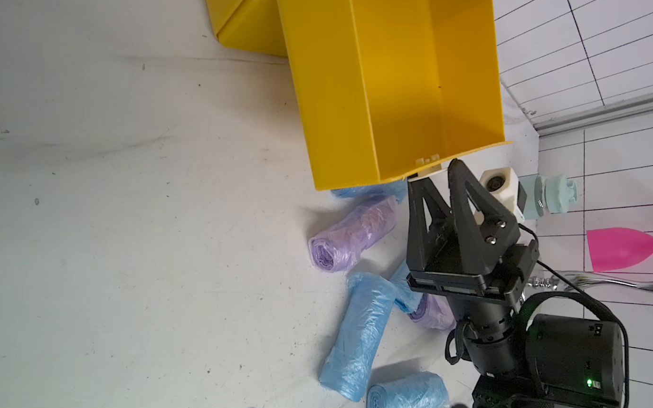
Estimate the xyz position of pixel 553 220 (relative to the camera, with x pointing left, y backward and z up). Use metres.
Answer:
(-0.552, -0.740, -0.039)

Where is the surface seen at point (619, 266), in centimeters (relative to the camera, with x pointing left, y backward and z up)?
(-56.9, -57.4, -11.4)

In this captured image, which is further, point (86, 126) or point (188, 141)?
point (188, 141)

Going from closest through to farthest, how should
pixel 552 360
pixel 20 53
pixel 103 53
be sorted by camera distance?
pixel 20 53
pixel 103 53
pixel 552 360

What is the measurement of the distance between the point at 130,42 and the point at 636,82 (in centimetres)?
85.9

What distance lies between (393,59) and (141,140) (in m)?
0.20

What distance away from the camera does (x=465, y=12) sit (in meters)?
0.29

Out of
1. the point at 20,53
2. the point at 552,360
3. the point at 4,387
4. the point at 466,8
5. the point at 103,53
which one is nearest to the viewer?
the point at 4,387

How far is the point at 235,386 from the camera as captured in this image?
0.782 ft

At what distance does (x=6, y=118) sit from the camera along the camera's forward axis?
18.2 cm

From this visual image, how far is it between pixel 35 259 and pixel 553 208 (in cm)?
67.7

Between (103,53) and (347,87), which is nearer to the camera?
(347,87)

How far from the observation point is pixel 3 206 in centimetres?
17.5

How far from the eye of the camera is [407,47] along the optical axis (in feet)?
0.98

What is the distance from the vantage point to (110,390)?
0.19 meters

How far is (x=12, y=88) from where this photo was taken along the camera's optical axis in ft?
0.61

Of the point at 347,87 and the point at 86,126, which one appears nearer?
the point at 347,87

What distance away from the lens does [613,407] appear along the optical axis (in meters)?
0.22

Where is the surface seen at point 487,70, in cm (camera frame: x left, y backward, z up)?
(-14.6, -29.1, 11.1)

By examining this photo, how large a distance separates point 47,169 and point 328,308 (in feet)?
0.74

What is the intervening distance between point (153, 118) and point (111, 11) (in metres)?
0.06

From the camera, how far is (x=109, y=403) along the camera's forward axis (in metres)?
0.19

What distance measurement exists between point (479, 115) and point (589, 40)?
45.7 centimetres
